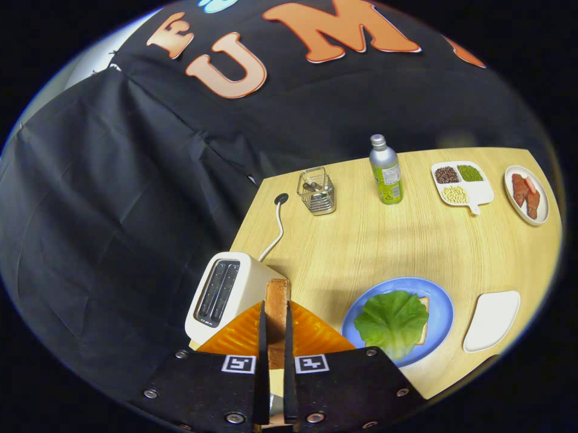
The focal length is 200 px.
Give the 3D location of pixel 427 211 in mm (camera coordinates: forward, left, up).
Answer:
(379, -322, 18)

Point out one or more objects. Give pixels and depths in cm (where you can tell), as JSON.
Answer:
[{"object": "blue plate", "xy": [443, 307]}, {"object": "toast slice", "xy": [277, 313], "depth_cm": 11.9}, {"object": "white tray", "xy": [491, 319]}, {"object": "green leaf", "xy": [392, 322], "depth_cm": 24.8}, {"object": "white toaster", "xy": [229, 294], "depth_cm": 30.4}]

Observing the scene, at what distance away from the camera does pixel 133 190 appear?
0.656 m

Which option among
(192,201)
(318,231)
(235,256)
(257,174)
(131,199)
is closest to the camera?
(235,256)

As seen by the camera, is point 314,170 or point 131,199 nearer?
point 314,170

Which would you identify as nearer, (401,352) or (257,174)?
(401,352)

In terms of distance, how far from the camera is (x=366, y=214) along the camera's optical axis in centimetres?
46.8

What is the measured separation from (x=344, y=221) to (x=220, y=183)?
742mm

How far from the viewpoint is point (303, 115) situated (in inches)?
24.79

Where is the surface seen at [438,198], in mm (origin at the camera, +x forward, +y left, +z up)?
(378, -366, 56)

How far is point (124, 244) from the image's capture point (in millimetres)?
606

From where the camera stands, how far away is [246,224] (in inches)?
27.34

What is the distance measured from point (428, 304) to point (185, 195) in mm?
1018

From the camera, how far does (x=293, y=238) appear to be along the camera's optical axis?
540mm

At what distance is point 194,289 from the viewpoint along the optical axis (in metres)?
0.807

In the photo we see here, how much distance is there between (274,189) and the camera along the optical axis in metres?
0.755

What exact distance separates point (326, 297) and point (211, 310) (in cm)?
23.3

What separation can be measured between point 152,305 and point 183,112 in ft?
3.453
